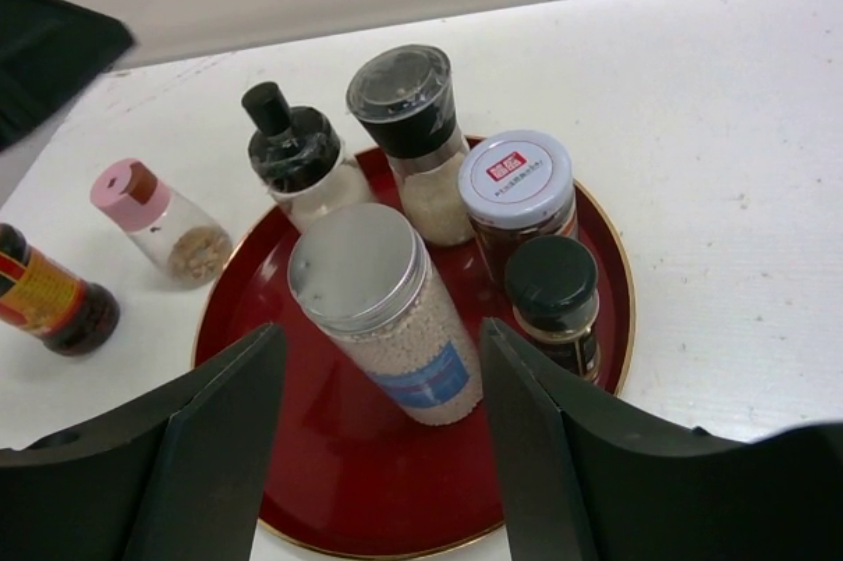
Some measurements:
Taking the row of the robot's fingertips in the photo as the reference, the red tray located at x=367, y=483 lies below it.
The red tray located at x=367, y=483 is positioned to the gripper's left.
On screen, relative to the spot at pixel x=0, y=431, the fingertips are higher.
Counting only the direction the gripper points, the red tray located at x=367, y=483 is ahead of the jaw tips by 1.1 in.
